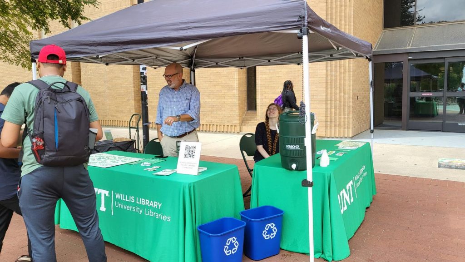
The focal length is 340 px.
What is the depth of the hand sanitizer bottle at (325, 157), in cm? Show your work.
Endpoints: (324, 149), (324, 167)
Real span: about 16.9 cm
Span in the image = 167 - 149 = 18 px
Depth = focal length * real span / span in the image = 340 * 16.9 / 18 = 319.2 cm
